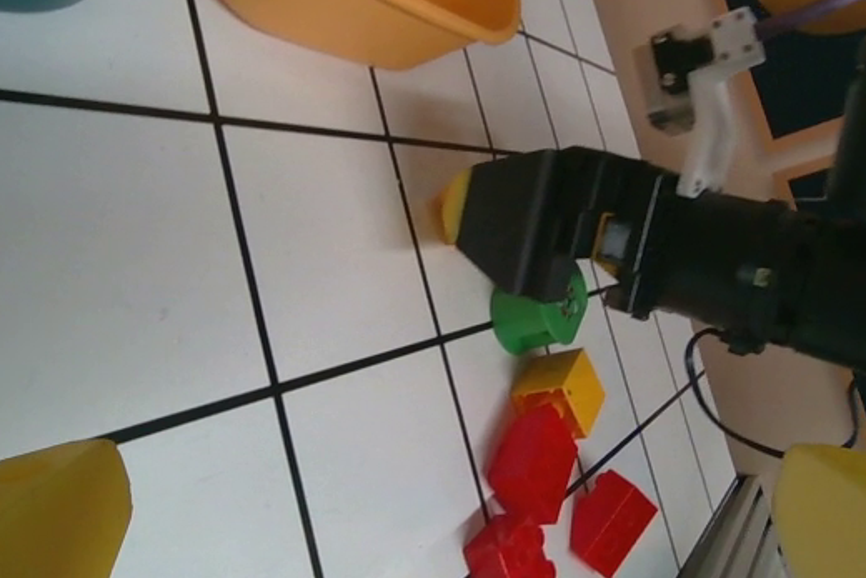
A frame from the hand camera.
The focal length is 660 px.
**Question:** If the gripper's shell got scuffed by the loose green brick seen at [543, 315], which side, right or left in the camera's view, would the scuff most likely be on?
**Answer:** right

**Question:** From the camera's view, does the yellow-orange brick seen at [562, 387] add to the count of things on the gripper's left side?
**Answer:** no

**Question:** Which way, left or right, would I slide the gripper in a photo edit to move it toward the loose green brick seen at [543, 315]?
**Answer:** right

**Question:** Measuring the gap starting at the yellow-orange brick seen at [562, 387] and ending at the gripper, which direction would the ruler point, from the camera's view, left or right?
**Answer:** left

